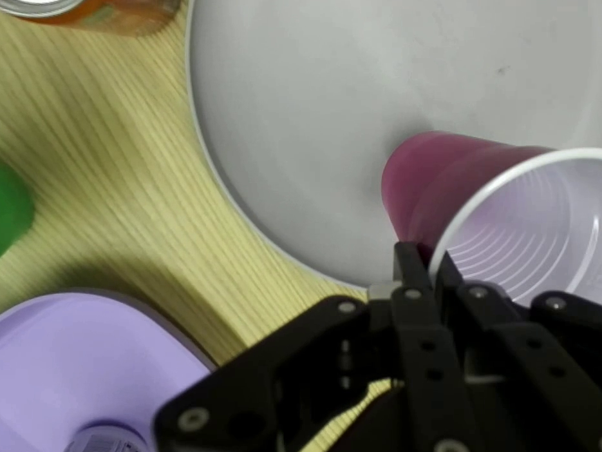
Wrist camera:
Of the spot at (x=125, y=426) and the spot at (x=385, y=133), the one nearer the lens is the spot at (x=385, y=133).
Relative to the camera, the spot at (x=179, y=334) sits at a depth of 29.7 cm.
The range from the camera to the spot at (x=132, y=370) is 32.4 cm.
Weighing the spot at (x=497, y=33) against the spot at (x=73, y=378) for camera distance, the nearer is the spot at (x=497, y=33).
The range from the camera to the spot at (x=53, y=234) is 29.5 cm.
